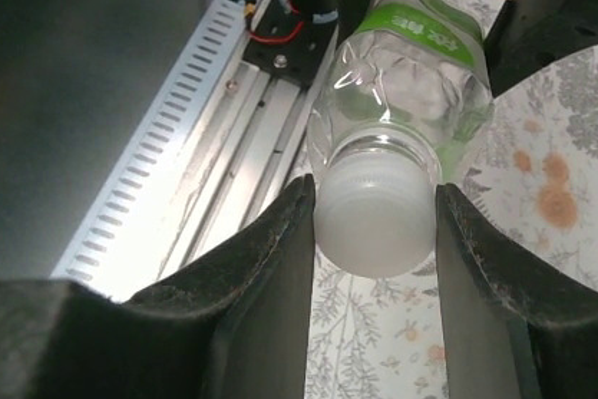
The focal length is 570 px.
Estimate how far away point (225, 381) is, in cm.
6.0
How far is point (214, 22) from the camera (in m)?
0.540
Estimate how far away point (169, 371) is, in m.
0.051
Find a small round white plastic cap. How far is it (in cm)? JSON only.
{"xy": [376, 204], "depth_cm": 13.8}
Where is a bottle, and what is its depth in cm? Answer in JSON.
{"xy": [402, 106], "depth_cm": 17.4}
